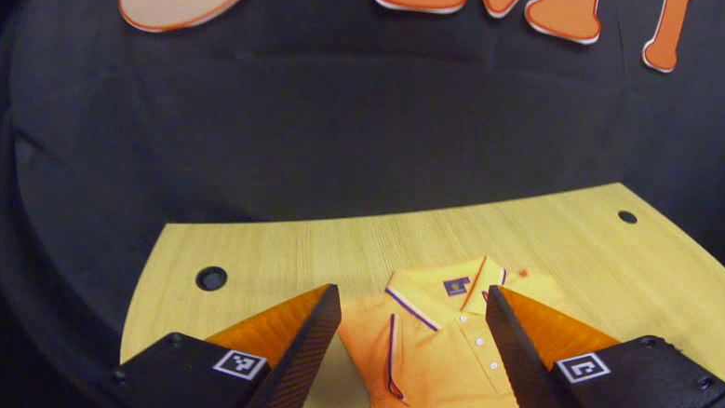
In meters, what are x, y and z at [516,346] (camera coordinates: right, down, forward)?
(0.058, 0.068, 0.096)

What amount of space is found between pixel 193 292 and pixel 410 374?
35.1cm

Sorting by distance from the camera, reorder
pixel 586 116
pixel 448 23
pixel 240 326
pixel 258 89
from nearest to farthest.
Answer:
pixel 240 326
pixel 448 23
pixel 258 89
pixel 586 116

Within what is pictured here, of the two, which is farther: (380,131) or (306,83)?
(380,131)

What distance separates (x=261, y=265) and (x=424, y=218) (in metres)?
0.322

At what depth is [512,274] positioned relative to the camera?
0.422 m

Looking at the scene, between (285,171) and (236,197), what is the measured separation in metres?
0.121

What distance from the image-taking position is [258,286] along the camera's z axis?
1.429 feet

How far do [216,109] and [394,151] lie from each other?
0.979 ft

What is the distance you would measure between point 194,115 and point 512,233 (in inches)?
23.85

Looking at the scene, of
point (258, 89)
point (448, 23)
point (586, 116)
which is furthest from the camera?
point (586, 116)

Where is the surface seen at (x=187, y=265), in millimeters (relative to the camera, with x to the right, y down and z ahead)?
(-318, 132, 461)

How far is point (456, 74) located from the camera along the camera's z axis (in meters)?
0.379

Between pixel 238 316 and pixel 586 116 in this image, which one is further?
pixel 586 116

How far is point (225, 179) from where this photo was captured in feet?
1.616

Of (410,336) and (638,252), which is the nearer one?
(410,336)

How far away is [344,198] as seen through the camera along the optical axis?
546 millimetres

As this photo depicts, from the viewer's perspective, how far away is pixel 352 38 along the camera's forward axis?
0.337 meters

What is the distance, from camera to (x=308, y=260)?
0.489 m

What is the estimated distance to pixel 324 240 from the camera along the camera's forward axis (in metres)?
0.531

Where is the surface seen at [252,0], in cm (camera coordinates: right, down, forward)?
(-16.2, -28.9, 28.5)

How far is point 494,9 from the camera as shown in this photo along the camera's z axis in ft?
0.970

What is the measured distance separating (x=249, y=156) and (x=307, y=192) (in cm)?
12.5
